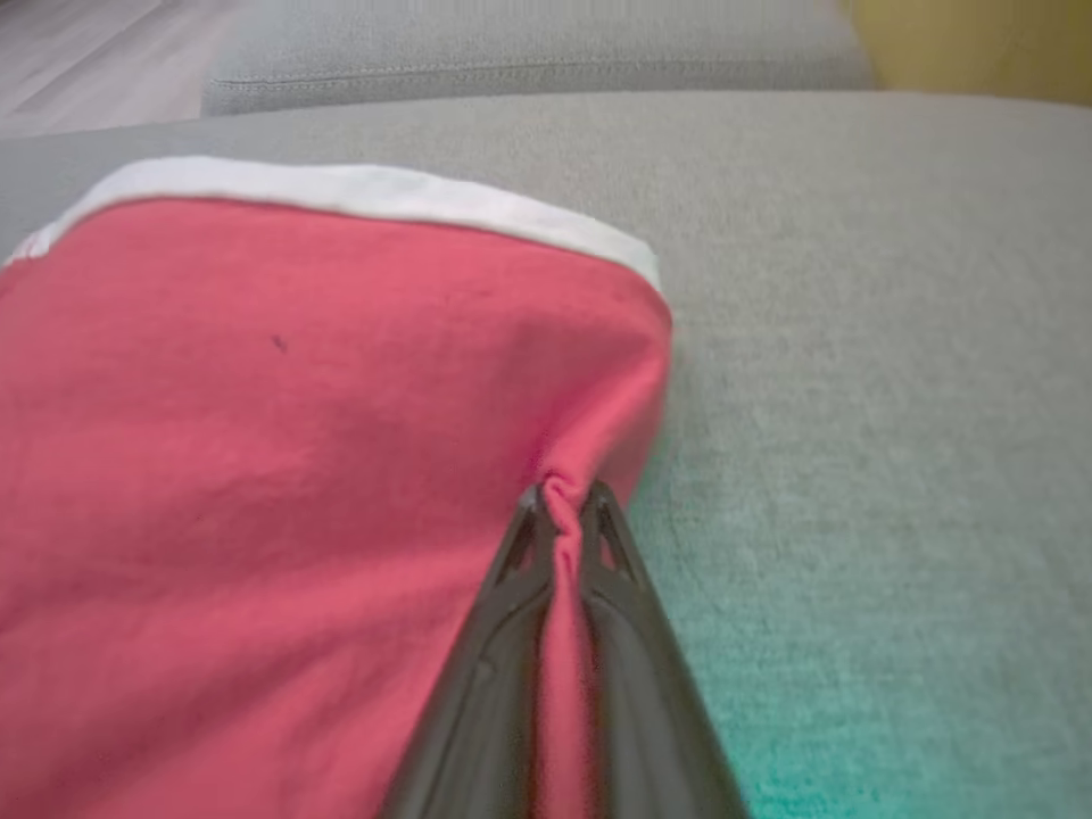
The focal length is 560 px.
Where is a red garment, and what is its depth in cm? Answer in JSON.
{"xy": [176, 496], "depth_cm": 8.4}
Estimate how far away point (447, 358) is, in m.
0.098
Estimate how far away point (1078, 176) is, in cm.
21.8
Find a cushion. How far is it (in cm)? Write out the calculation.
Position in the image: (317, 52)
Endpoints: (217, 58), (853, 32)
Span in pixels = √((853 − 217)² + (58 − 32)²) = 637 px
Real span ≈ 50.4 cm
Depth = focal length × real span / span in pixels = 560 × 50.4 / 637 = 44.3 cm
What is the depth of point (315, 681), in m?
0.082
